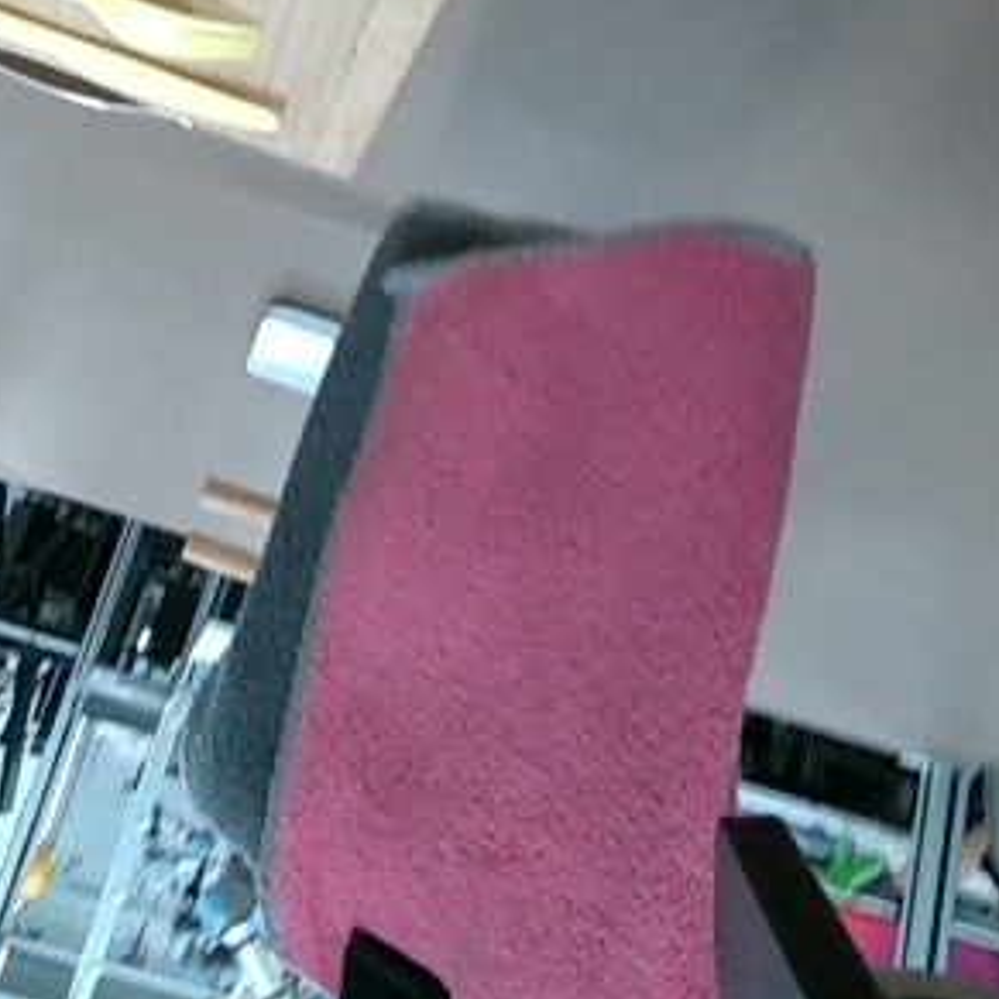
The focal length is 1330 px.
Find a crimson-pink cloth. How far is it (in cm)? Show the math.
Position in the image: (506, 781)
Opposite edges: (315, 603), (748, 656)
Size in pixels = √((748 − 315)² + (656 − 603)²) = 436 px
Physical size ≈ 9.1 cm
Depth = focal length × physical size ÷ size in pixels = 1330 × 9.1 ÷ 436 = 27.8 cm
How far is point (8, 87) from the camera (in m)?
0.537
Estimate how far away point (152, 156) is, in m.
0.562
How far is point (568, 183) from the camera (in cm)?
48.1
